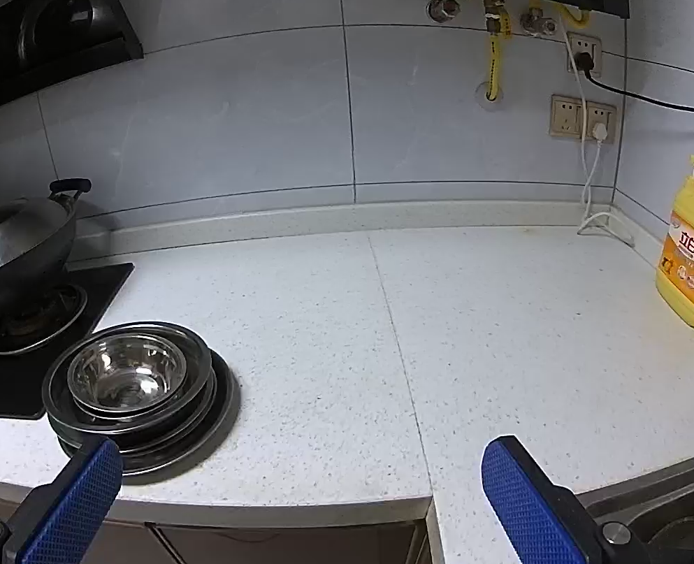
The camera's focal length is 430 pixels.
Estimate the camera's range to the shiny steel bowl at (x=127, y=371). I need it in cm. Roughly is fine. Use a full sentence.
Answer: The range from the camera to the shiny steel bowl at (x=127, y=371) is 42 centimeters.
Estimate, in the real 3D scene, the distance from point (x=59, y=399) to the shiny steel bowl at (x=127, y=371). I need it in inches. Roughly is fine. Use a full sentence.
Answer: Point (x=59, y=399) and the shiny steel bowl at (x=127, y=371) sit about 4 inches from each other.
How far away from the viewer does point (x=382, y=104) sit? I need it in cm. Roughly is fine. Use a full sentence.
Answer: Measured from the camera, point (x=382, y=104) is 72 centimeters away.
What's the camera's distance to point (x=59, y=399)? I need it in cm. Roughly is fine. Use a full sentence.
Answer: Point (x=59, y=399) appears at a camera distance of 34 centimeters.
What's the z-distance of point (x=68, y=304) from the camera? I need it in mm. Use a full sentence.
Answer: Point (x=68, y=304) is at a depth of 608 millimeters.
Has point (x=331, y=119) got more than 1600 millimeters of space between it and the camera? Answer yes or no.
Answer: No.
